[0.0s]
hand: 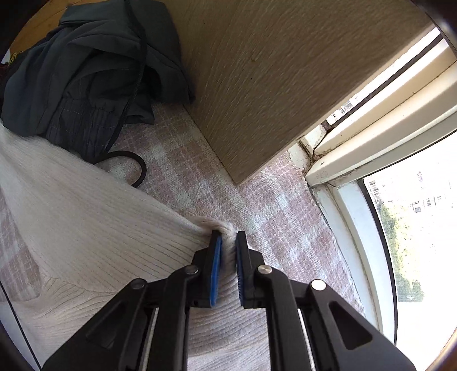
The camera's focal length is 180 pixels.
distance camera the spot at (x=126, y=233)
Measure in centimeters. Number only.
10.6
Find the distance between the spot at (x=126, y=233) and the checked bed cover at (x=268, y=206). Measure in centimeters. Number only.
13.7
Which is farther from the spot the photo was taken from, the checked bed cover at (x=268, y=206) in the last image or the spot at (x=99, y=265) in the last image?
checked bed cover at (x=268, y=206) in the last image
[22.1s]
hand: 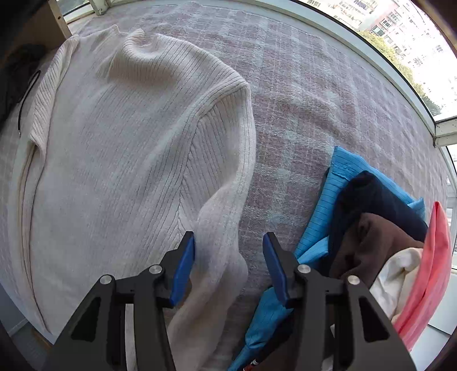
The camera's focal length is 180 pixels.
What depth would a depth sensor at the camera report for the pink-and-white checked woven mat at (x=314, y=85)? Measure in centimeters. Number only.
16.8
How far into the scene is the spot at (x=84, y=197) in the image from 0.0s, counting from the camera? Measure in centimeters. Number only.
10.3
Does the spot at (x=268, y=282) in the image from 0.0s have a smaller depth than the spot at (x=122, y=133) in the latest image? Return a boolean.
True
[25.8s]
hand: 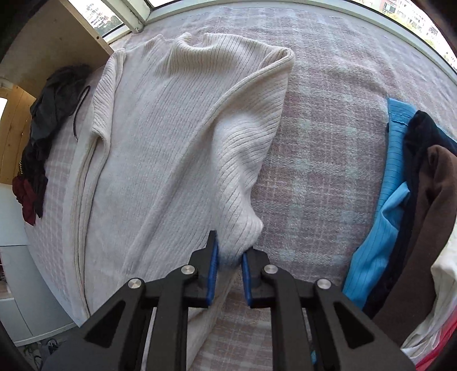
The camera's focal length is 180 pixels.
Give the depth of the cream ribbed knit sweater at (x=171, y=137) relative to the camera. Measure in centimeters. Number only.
14.4
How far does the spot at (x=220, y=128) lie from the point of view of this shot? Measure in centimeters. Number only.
12.6
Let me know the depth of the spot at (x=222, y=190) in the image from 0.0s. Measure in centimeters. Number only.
17.2
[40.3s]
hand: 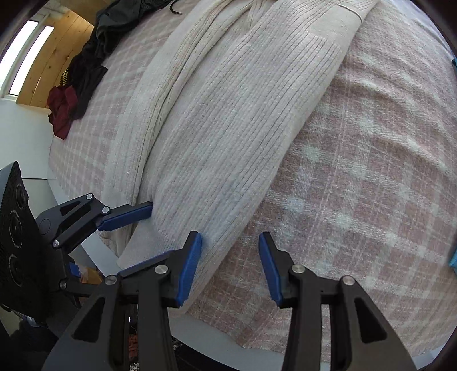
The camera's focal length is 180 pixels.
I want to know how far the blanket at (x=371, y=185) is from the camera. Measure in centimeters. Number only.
9.5
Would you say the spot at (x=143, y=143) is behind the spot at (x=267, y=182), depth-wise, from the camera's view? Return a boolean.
True
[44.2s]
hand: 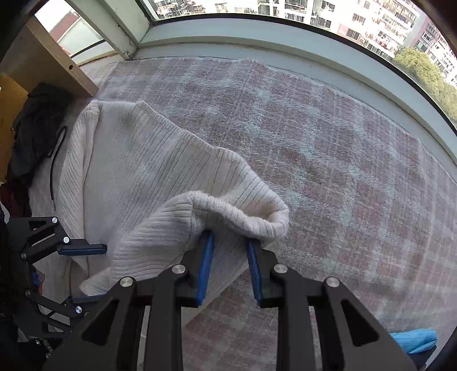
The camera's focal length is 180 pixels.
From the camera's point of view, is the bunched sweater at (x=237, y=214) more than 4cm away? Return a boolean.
True
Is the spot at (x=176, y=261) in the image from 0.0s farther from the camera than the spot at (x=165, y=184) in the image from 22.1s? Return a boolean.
False
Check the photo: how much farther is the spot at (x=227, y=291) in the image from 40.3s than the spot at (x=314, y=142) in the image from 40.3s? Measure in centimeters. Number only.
2.2
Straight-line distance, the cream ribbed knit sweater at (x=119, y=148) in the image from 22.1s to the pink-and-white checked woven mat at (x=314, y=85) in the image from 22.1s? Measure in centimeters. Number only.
22.2
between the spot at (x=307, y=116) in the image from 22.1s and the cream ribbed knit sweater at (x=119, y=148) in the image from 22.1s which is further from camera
spot at (x=307, y=116) in the image from 22.1s
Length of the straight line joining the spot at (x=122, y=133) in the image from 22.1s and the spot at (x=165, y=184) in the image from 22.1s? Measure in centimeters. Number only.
6.3
